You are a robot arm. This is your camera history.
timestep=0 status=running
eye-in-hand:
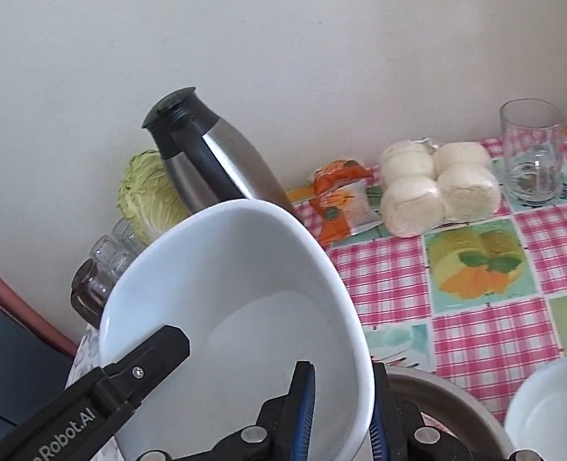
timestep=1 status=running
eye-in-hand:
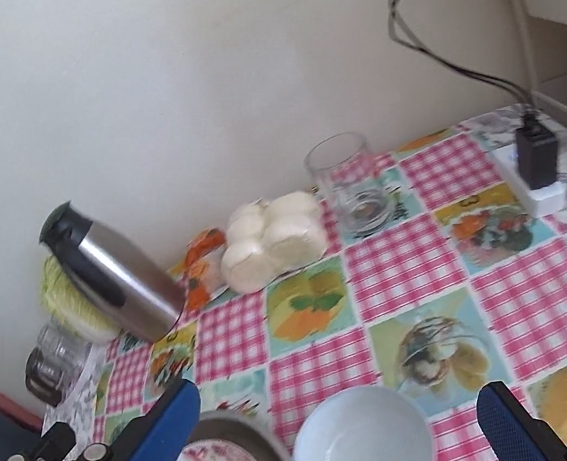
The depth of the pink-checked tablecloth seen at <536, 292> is 10 inches.
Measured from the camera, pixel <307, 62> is 19 inches away.
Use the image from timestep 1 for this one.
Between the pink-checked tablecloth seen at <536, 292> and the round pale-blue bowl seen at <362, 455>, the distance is 9 inches.
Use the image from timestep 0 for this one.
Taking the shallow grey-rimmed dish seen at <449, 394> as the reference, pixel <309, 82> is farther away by 12 inches.
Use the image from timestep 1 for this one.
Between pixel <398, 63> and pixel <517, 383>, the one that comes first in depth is pixel <517, 383>.
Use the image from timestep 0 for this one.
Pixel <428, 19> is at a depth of 15 inches.
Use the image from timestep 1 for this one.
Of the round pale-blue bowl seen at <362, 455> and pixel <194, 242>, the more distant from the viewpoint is pixel <194, 242>.
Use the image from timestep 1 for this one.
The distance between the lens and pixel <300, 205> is 17 inches.
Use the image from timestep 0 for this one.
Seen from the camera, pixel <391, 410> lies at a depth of 3 inches.
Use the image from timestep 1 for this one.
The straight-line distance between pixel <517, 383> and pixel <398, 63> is 19 inches.
